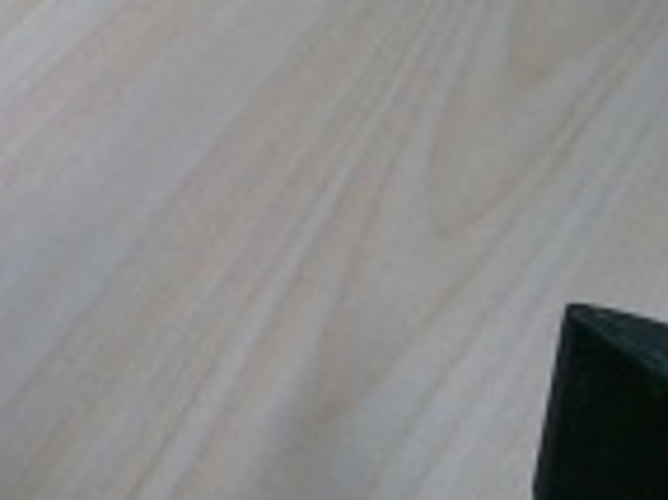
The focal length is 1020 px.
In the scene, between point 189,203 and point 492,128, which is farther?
point 492,128

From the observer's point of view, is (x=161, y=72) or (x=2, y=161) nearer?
(x=2, y=161)

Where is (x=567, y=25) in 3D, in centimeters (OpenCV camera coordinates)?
(4.3, -4.3, 21.4)

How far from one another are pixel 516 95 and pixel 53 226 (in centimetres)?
9.1

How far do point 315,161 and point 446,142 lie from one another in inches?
0.99

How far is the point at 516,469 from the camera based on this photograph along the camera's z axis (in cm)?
15.5

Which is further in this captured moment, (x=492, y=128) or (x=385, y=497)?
(x=492, y=128)

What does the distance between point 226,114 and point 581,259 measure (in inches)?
2.48

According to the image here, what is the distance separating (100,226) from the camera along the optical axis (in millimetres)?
155

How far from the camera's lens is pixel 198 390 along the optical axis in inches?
5.71

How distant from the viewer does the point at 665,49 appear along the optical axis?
21.9 cm

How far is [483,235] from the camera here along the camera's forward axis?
0.583 feet

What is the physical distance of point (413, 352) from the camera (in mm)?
161

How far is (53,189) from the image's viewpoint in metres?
0.16

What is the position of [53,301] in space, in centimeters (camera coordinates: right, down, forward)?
(-4.1, 0.7, 14.5)

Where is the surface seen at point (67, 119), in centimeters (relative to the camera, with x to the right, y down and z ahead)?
(-4.4, -2.2, 16.4)

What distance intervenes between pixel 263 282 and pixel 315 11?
62 millimetres

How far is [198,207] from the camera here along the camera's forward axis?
162 millimetres

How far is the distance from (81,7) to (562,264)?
9.3 centimetres

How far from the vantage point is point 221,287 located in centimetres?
15.6
